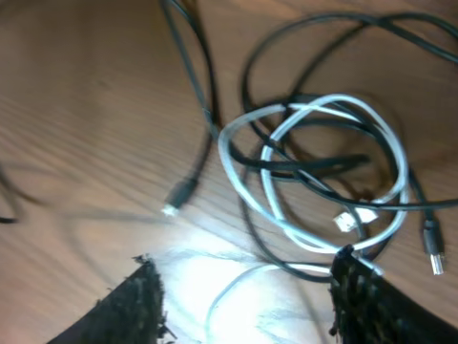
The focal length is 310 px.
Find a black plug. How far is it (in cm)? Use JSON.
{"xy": [181, 192], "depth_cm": 24.8}
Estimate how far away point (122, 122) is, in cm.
26.2
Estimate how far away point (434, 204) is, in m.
0.201
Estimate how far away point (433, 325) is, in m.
0.055
